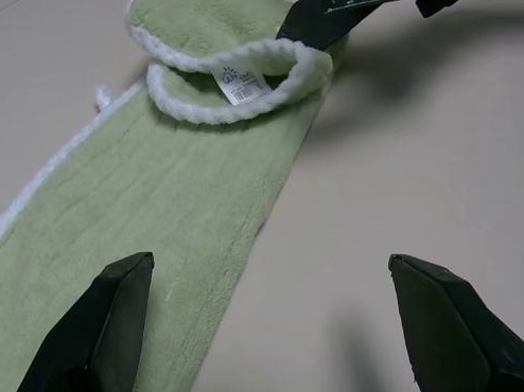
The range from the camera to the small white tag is two hundred forty-three millimetres.
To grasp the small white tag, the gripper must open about twenty-four millimetres.
